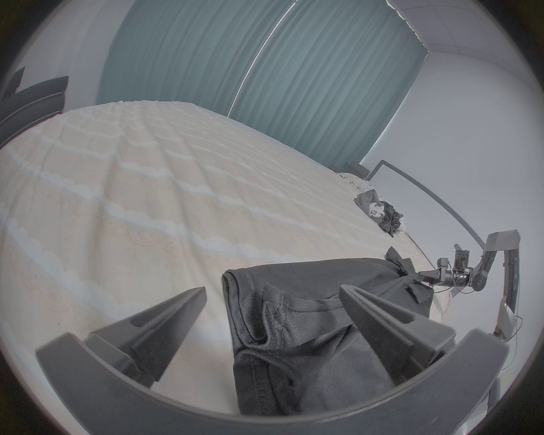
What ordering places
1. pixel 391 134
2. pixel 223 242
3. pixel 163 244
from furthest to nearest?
pixel 391 134
pixel 223 242
pixel 163 244

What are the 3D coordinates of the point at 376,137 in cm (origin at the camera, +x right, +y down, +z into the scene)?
(142.3, -108.4, 157.0)

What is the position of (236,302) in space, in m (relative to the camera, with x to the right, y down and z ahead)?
(-0.026, 0.064, 0.099)

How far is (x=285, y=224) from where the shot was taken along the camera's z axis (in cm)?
22.1

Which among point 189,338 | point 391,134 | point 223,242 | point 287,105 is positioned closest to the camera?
point 189,338

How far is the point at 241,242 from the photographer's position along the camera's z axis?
152 mm

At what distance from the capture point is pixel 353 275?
0.627 feet

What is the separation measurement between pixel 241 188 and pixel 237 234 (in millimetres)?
106

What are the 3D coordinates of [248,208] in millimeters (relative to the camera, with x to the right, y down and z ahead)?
(-33, -13, 204)

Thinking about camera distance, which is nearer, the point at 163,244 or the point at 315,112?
the point at 163,244

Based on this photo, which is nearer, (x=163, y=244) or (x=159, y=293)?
(x=159, y=293)

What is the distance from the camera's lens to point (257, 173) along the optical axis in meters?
0.319

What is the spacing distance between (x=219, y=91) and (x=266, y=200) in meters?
1.467

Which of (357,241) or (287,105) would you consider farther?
(287,105)

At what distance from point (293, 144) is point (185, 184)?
1.591m

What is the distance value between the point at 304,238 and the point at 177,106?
86.9 cm

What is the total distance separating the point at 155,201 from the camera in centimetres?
12.8

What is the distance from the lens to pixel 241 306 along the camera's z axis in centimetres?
9.8

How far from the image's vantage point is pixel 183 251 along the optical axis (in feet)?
0.361

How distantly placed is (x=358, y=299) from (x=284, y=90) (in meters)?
1.671

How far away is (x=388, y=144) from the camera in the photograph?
4.695 ft

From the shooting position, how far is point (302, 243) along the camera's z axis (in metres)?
0.204

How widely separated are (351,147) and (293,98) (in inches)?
38.25
